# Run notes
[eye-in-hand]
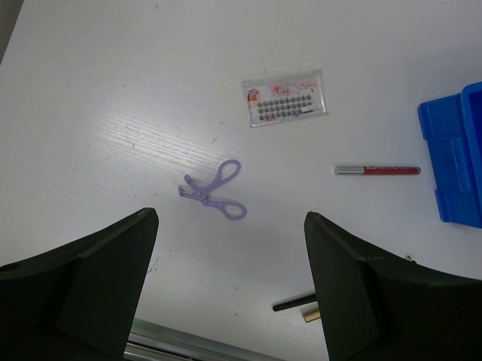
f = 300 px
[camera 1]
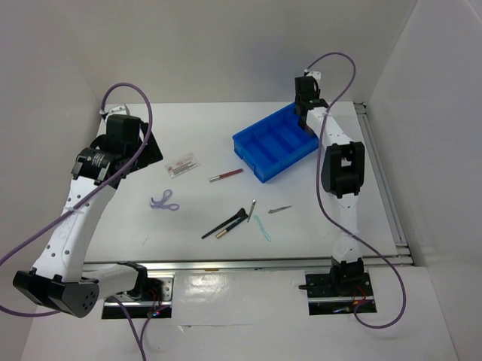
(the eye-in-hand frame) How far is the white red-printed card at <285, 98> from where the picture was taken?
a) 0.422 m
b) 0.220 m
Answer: a
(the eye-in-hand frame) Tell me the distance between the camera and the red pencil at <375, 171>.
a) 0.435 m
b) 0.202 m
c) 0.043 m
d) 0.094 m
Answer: a
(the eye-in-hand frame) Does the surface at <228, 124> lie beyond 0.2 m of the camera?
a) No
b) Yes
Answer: b
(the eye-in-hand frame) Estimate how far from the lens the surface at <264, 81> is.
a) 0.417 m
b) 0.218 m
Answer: a
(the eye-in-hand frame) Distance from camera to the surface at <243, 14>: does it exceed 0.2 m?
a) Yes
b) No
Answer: a
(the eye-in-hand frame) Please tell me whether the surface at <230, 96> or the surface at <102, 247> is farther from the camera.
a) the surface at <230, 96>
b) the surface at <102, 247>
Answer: a
